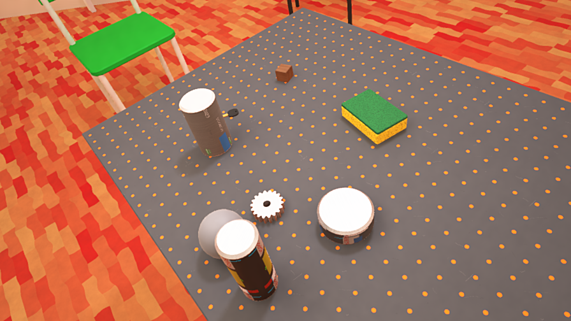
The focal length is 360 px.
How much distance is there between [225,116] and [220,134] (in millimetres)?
121

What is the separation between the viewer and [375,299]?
473 mm

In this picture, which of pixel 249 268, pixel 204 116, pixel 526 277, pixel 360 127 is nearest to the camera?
pixel 249 268

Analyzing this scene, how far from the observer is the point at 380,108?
671 mm

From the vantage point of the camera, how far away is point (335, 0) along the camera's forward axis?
8.754 ft

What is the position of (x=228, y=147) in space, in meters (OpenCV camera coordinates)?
(-0.113, -0.026, 0.704)

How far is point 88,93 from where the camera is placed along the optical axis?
7.782 feet

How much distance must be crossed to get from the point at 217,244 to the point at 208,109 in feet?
0.946

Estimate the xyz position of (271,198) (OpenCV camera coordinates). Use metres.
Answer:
(-0.023, 0.063, 0.591)

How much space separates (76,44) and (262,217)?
1.762 meters

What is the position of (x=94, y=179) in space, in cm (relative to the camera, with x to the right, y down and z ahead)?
(-96.4, 9.8, 179.8)

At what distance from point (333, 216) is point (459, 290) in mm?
189

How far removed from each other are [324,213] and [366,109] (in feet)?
0.804

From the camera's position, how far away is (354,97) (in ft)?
2.312

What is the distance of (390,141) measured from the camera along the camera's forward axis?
654 mm

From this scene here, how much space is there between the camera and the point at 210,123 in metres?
0.643

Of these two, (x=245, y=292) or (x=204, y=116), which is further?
(x=204, y=116)

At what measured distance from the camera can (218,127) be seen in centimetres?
66.0

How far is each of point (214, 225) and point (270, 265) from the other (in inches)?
4.00

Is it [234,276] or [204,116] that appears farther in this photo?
[204,116]

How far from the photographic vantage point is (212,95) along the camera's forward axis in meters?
0.636

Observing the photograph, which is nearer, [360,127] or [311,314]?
[311,314]

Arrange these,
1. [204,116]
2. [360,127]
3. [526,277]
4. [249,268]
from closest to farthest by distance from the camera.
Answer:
[249,268] < [526,277] < [204,116] < [360,127]
